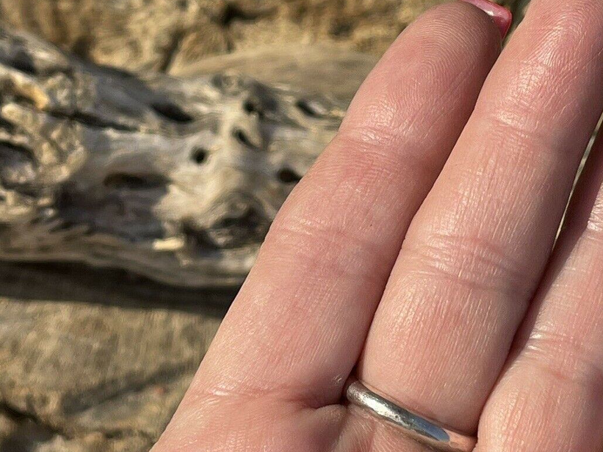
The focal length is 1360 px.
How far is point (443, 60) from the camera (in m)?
0.203
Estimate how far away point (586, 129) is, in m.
0.195
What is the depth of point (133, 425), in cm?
25.9
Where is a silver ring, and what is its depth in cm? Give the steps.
Position in the image: (409, 421)
Endpoints: (345, 388), (470, 451)
Size in pixels = √((470 − 345)² + (451 − 388)²) = 140 px
Actual size ≈ 2.0 cm
Distance = focal length × actual size ÷ size in pixels = 1360 × 2.0 ÷ 140 = 19.4 cm
